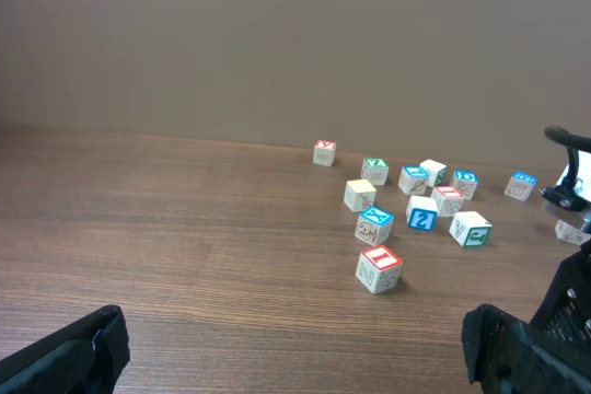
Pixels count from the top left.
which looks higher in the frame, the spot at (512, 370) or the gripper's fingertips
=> The gripper's fingertips are higher in the frame.
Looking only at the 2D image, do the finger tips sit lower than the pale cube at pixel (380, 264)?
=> Yes.
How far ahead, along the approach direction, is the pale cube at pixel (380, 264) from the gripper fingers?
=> Looking down the gripper's axis, the fingertips are behind the pale cube at pixel (380, 264) by 19.9 cm.
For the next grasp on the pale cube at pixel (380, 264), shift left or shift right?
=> Relative to the gripper, the pale cube at pixel (380, 264) is on the right.
